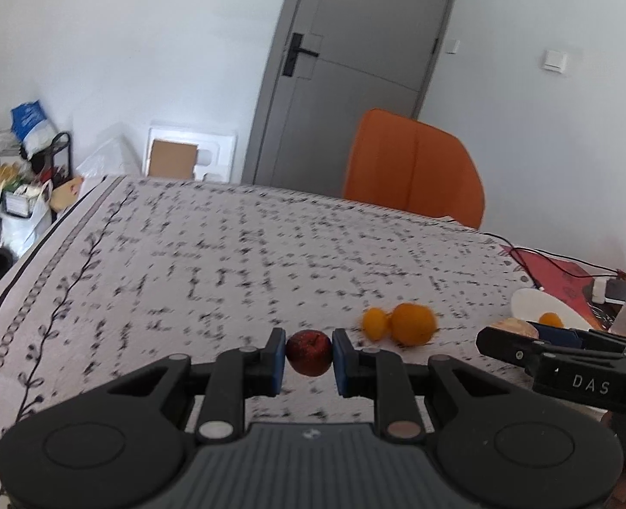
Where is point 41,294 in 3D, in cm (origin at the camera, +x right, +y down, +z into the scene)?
(-21.9, 3.1, 18.7)

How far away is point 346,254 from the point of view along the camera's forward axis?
36.6 cm

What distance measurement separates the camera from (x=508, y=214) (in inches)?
41.41

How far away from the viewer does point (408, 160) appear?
0.795 meters

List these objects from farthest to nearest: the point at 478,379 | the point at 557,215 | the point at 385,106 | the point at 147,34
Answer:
the point at 385,106 > the point at 147,34 > the point at 557,215 > the point at 478,379

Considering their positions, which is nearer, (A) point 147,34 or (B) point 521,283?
(B) point 521,283

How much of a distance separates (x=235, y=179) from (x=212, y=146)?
224mm

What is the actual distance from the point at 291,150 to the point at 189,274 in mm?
1480

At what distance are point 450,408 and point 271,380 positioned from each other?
0.175 feet

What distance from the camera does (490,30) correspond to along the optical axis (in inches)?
41.46

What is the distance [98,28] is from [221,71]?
2.413ft

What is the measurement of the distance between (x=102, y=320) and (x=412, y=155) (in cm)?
80.3

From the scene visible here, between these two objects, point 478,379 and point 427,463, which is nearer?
point 427,463

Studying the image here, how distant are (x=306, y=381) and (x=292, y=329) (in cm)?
4.7

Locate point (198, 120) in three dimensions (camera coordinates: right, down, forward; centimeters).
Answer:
(-57.5, -67.7, 144.9)

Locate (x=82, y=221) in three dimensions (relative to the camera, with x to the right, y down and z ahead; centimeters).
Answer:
(-25.3, -3.8, 28.4)

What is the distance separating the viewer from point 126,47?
113.3 cm

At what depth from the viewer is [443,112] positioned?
1445 millimetres

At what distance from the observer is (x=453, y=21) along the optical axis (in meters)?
1.307

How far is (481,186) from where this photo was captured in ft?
2.734

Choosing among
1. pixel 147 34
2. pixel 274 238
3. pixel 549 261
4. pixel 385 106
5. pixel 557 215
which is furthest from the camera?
pixel 385 106

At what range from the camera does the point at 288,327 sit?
0.243 m

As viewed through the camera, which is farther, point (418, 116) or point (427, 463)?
point (418, 116)
